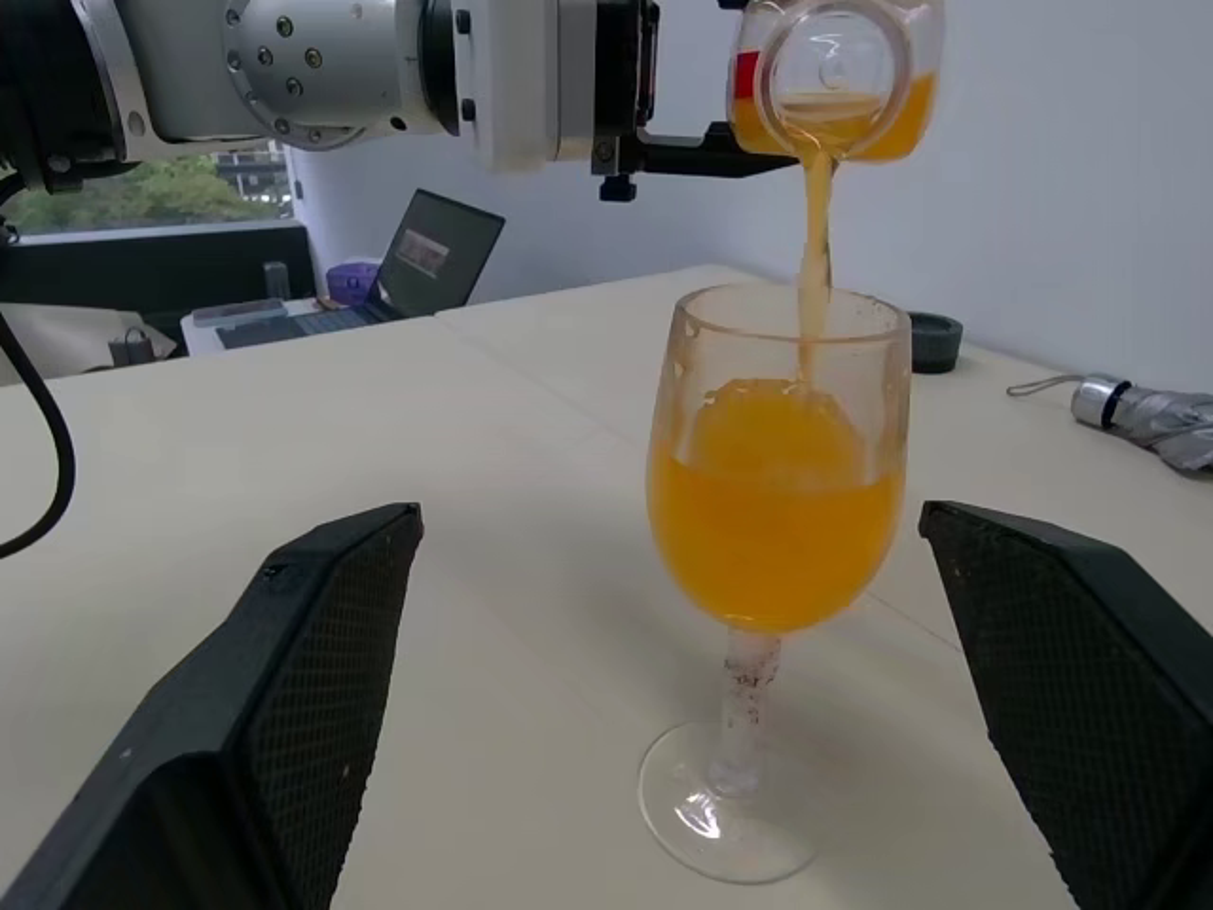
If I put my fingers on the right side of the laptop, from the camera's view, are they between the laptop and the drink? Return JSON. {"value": "yes"}
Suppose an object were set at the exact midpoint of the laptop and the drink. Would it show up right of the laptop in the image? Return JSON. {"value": "yes"}
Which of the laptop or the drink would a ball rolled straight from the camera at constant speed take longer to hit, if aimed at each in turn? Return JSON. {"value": "the laptop"}
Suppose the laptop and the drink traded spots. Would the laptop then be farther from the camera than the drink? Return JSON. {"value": "no"}
